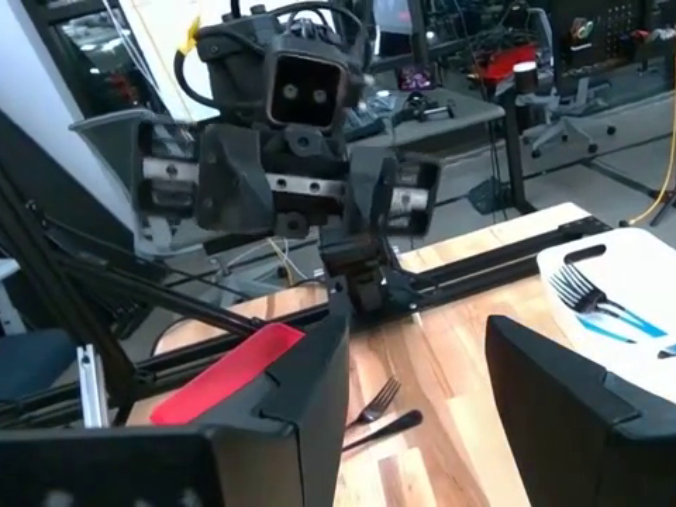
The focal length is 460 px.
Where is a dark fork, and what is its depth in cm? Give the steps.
Location: (372, 410)
Endpoints: (362, 423), (398, 382)
Apparent span = sqrt((398 - 362)^2 + (423 - 382)^2) = 55 px
Physical span: about 6.6 cm
Distance from the camera = focal length * physical span / apparent span = 460 * 6.6 / 55 = 55.2 cm
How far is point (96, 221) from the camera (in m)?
2.872
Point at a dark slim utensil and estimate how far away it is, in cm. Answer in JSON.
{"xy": [410, 420], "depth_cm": 49.6}
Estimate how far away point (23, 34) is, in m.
2.715
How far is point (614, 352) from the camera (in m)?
0.427
